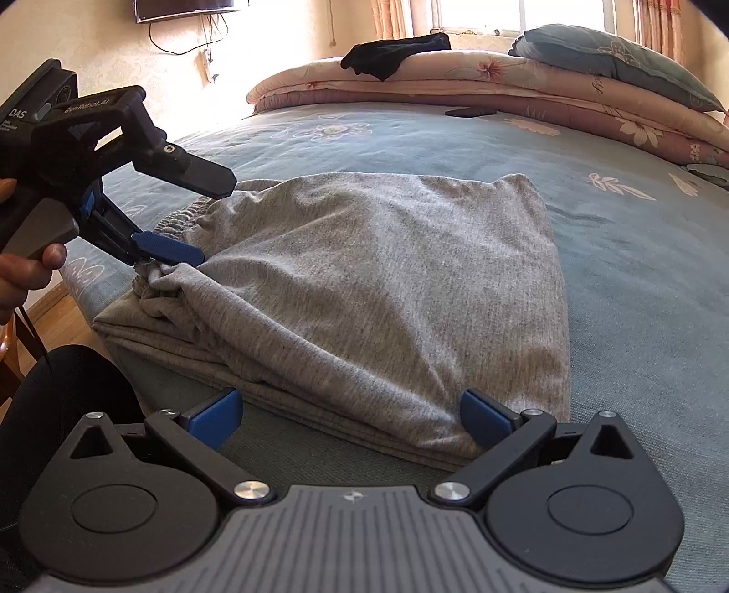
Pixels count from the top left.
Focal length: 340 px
depth check: the spot at pixel (374, 78) vs the spot at pixel (449, 217), which is farther the spot at pixel (374, 78)
depth check: the spot at pixel (297, 446) vs the spot at pixel (537, 266), which is farther the spot at pixel (537, 266)
depth check: the spot at pixel (406, 475) vs the spot at pixel (310, 216), which is farther the spot at pixel (310, 216)
